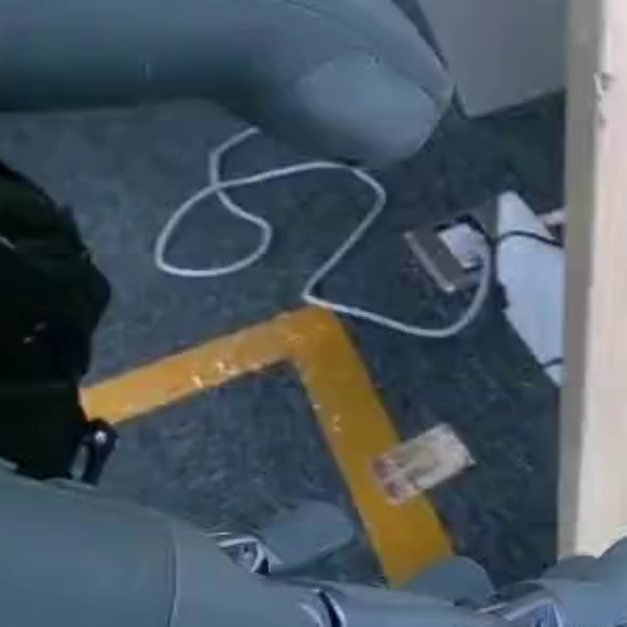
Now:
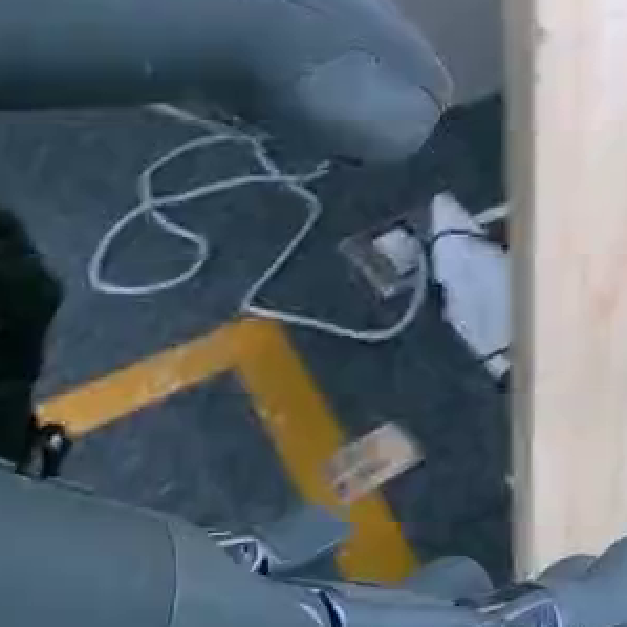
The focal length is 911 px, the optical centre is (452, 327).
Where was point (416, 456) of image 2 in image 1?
[467, 460]
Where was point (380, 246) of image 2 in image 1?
[445, 241]
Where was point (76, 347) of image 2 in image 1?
[134, 329]
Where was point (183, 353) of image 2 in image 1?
[241, 340]
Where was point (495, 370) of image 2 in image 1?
[555, 377]
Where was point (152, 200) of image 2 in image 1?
[219, 182]
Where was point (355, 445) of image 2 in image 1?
[407, 445]
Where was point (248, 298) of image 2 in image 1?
[308, 288]
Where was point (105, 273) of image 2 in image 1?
[170, 254]
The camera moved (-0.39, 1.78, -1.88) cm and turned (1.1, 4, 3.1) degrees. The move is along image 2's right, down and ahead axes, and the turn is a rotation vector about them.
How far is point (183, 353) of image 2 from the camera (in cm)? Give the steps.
In image 1: (241, 340)
Lens distortion: small
Without the rotation = (241, 340) rotated by (-1.1, -4, -3.1) degrees = (174, 371)
Shift in y = 371 − 353 = 18 px
Pixels from centre = 371 − 327 = 44 px
Depth = (focal length × move down − pixels from centre × move ahead) ÷ shift = (911 × 1.78 − 44 × (-1.88)) ÷ 18 = (1621.58 − (-82.72)) ÷ 18 = 1704.3 ÷ 18 = 94.7 cm
